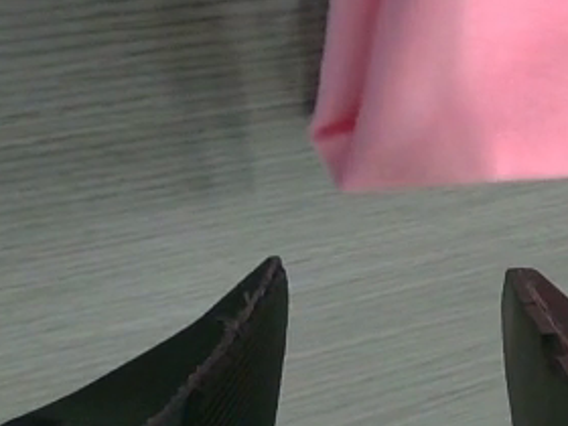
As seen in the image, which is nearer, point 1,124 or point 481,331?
point 1,124

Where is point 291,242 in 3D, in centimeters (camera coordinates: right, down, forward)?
(0.2, 0.6, 17.9)

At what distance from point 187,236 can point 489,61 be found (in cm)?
7.3

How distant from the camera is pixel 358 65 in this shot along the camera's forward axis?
145mm

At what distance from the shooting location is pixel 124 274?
17.3 cm

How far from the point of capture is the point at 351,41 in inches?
5.61

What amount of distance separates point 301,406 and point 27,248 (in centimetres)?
8.9

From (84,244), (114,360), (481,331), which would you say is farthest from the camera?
(481,331)

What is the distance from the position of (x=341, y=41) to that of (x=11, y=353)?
0.319 ft

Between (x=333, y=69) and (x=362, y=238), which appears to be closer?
(x=333, y=69)

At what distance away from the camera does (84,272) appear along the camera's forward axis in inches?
6.72

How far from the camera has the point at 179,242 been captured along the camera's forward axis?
17.1cm

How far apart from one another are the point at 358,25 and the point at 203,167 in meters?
0.043

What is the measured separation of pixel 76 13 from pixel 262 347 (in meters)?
0.063

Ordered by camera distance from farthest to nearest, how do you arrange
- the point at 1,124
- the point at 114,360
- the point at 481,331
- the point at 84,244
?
the point at 481,331 → the point at 114,360 → the point at 84,244 → the point at 1,124

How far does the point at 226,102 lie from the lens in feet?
0.501

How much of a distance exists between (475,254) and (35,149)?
0.345ft

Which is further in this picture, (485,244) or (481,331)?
(481,331)

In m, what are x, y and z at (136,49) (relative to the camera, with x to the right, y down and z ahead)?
(-0.025, -0.028, 0.142)

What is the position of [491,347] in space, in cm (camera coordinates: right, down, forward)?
(5.9, 3.9, 22.3)

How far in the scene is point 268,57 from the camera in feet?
0.487

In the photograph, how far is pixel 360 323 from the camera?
7.95 inches

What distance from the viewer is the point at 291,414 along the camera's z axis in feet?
0.717
